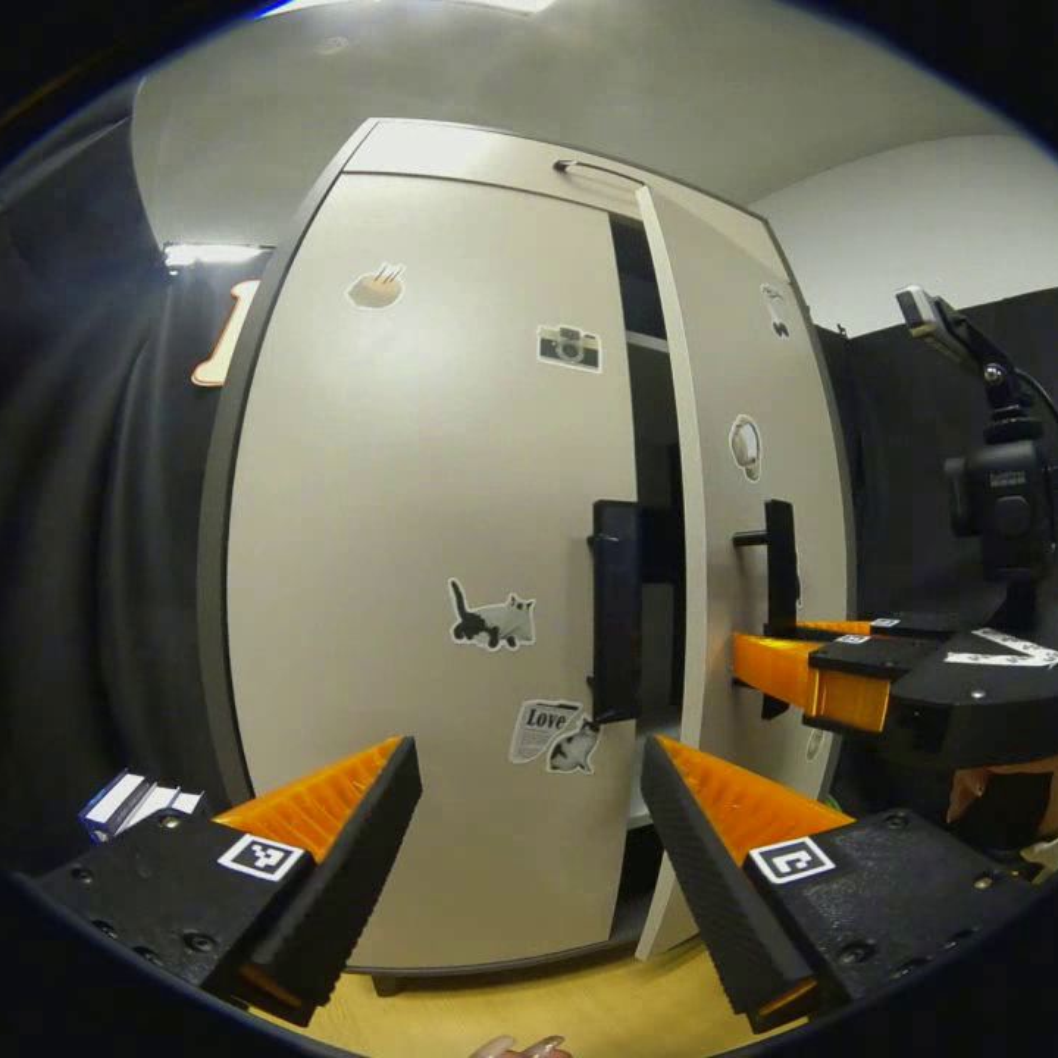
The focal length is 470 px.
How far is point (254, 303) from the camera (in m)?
0.226
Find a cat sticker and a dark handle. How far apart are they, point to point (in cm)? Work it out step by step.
Cat sticker: pixel (494, 626), depth ≈ 26.7 cm
Dark handle: pixel (617, 512), depth ≈ 26.1 cm
Gap across the image ≈ 10.3 cm
Depth gap = 26.7 - 26.1 = 0.6 cm
Distance = sqrt(gap across the image^2 + depth gap^2) = sqrt(10.3^2 + 0.6^2) = 10.3 cm
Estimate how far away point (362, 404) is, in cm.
25.2
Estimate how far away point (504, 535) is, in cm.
27.4
